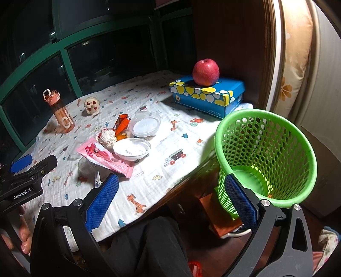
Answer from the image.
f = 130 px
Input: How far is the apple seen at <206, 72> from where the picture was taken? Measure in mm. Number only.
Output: 332
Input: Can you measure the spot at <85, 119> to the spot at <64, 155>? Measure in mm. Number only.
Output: 225
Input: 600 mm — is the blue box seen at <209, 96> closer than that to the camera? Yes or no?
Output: Yes.
